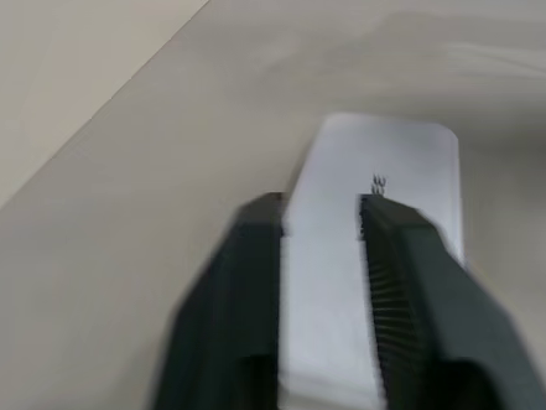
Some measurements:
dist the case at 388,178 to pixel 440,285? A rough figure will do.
roughly 20cm
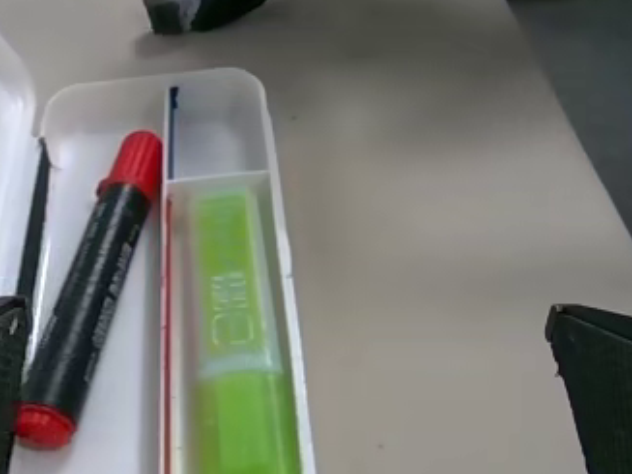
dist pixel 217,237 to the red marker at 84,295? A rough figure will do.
roughly 4cm
